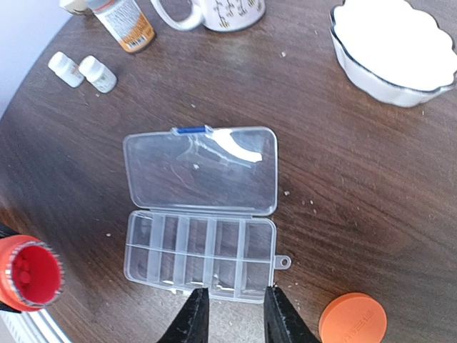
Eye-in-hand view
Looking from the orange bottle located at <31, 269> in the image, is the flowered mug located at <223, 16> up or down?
up

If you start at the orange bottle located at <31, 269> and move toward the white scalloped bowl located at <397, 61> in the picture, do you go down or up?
up

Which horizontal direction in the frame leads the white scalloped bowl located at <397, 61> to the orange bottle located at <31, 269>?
left

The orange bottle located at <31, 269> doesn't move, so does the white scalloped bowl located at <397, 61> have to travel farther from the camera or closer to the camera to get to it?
closer

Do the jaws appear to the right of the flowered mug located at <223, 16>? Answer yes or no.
yes

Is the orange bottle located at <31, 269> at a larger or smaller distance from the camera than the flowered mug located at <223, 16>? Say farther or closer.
closer

